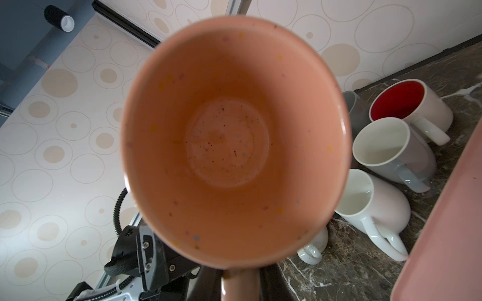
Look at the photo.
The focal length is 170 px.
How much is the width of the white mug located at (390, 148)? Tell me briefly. Maybe 7.8 cm.
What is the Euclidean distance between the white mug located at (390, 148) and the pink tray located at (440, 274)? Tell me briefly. About 17.7 cm, straight-line.
